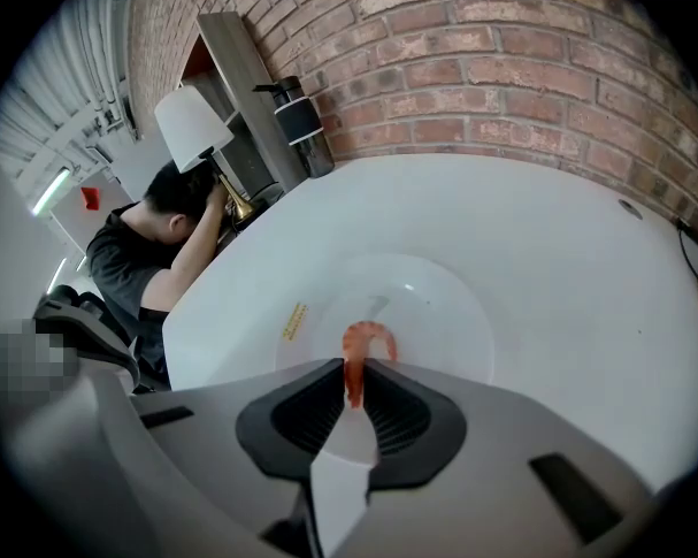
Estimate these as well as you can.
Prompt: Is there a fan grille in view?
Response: no

Prompt: From this vantage point, how far off is pixel <234, 321>?
Response: about 0.176 m

Prompt: How far away from the viewer does the orange shrimp @ <363, 344> sit?
Response: about 0.118 m

